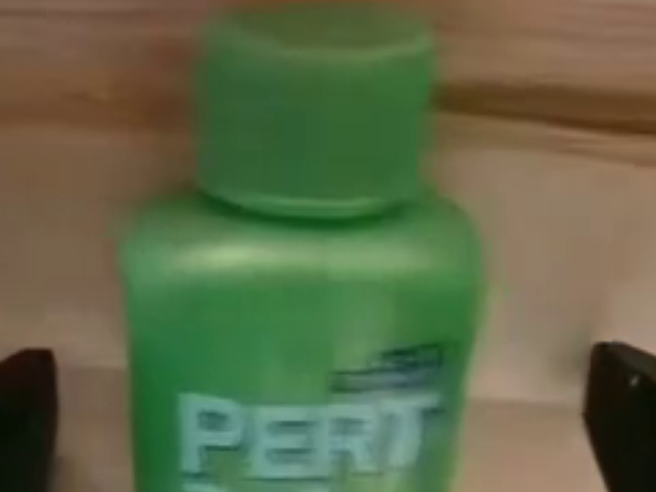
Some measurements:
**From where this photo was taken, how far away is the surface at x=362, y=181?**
3.3 inches

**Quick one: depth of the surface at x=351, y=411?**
3.3 inches

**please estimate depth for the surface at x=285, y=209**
3.3 inches

